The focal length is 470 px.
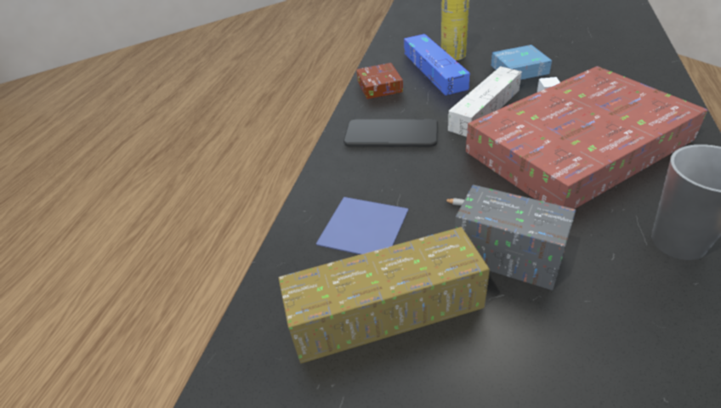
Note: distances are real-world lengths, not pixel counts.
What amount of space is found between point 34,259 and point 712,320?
217.7 centimetres

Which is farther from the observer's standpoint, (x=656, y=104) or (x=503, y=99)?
(x=503, y=99)

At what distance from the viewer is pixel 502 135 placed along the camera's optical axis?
2.261ft

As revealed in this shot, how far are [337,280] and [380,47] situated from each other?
746 mm

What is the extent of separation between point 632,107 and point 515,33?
17.45 inches

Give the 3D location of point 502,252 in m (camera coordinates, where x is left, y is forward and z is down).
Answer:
(-0.163, 0.543, 0.056)

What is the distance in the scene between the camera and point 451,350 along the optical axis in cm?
49.8

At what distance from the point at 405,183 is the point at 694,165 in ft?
1.18

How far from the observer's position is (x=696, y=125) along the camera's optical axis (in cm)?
70.1

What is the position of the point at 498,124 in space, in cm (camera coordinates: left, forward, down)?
(-20.8, 71.2, -12.0)

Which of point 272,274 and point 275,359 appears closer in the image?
point 275,359

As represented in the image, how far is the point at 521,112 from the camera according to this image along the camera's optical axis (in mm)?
730

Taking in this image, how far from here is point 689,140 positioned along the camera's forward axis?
2.351 feet

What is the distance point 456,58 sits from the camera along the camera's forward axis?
99.2 cm

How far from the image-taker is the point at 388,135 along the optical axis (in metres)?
0.80

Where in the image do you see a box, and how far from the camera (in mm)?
(437,65), 919 mm

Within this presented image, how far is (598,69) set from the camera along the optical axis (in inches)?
31.88

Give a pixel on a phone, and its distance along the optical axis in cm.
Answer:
(392, 133), 80.4 cm

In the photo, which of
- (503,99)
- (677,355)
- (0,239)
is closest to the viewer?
(677,355)
